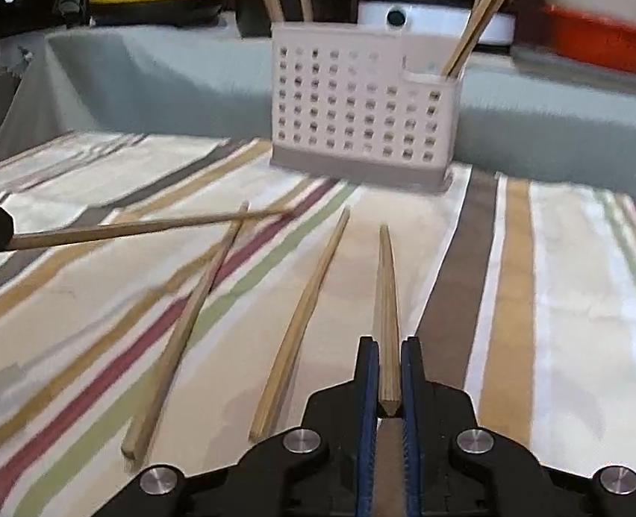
camera to point (x=262, y=477) distance pls
Measure in inches.
2.7
How far does the camera sit from point (x=301, y=396)? Measure in inches.
7.7
Report the depth value at point (x=33, y=17). Measure in inches.
34.7
